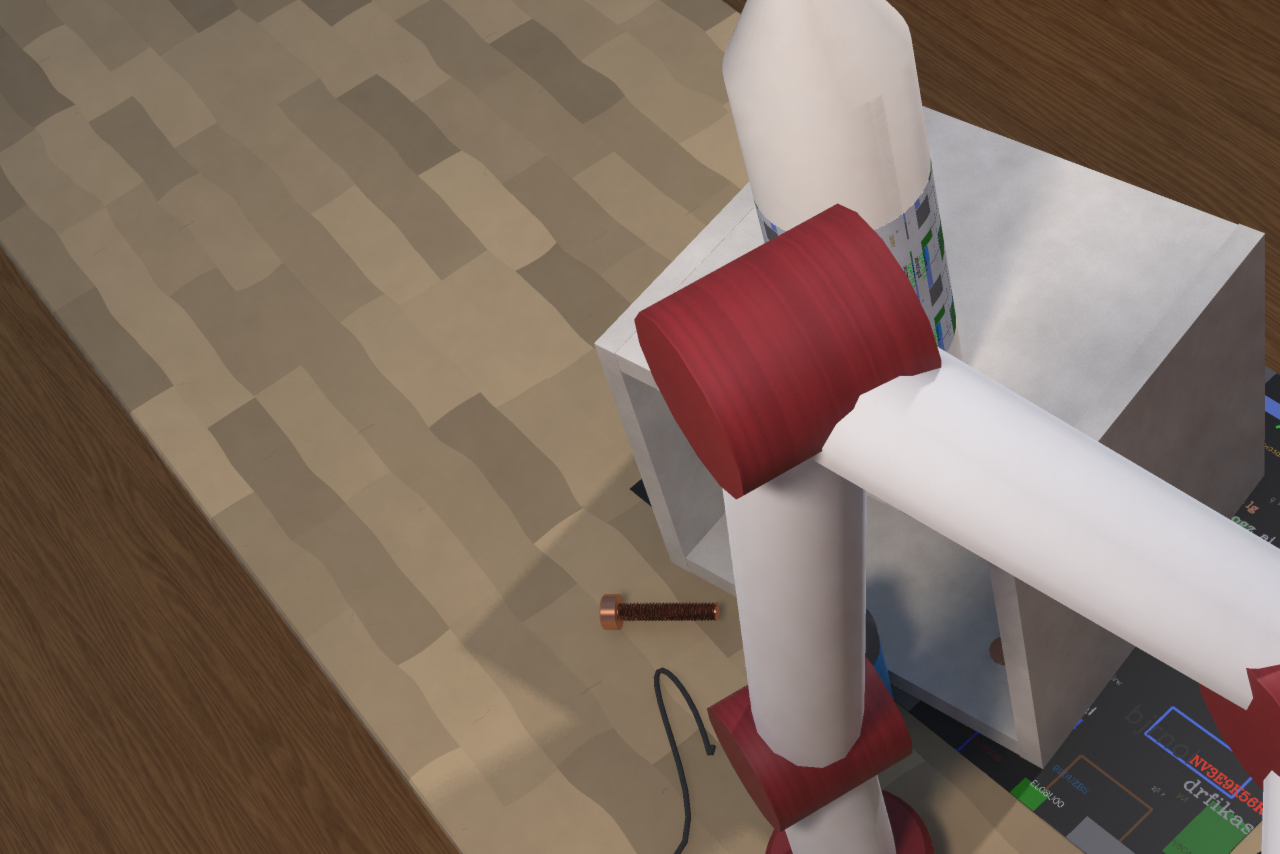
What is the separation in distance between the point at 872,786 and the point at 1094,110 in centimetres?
150.7

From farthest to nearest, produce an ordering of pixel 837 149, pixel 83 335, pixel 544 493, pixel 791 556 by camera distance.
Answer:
pixel 83 335, pixel 544 493, pixel 837 149, pixel 791 556

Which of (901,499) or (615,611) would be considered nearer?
(901,499)

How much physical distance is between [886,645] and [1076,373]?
0.782ft

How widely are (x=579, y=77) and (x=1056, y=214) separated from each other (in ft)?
1.956

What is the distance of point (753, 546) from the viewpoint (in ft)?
2.724

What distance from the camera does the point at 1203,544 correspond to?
2.401ft

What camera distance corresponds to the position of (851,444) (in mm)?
719

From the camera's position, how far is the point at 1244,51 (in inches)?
97.54

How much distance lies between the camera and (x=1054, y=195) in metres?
1.231

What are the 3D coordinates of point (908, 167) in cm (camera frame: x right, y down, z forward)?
(12.6, -12.2, 101.6)

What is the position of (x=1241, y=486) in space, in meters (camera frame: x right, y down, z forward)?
(0.365, 0.036, 1.315)

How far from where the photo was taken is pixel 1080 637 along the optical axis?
1207mm

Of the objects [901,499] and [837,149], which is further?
[837,149]

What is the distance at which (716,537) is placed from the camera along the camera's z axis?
1.382 metres

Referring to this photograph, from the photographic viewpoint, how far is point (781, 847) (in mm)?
1212

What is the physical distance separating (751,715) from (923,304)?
0.222 meters

